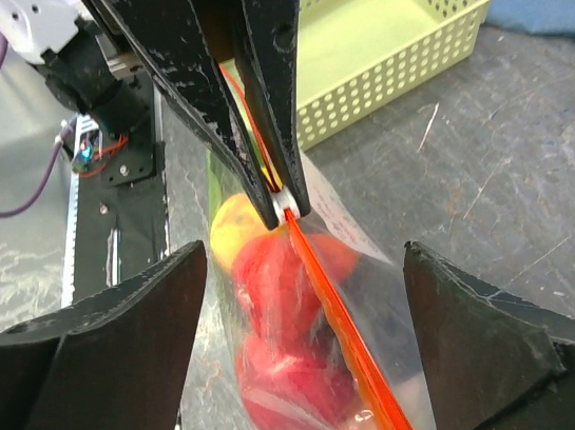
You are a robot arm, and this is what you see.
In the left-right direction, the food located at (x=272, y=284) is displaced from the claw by 0.6 in to the left.
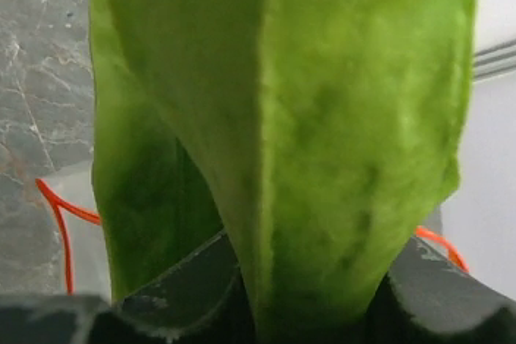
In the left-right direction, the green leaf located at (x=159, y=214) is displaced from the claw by 1.3 in to the left.
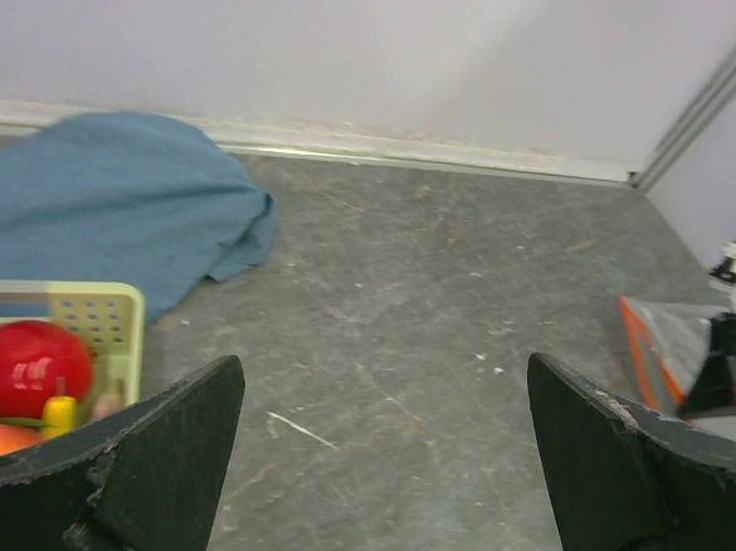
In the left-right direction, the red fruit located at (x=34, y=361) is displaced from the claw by 9.4 in to the left.
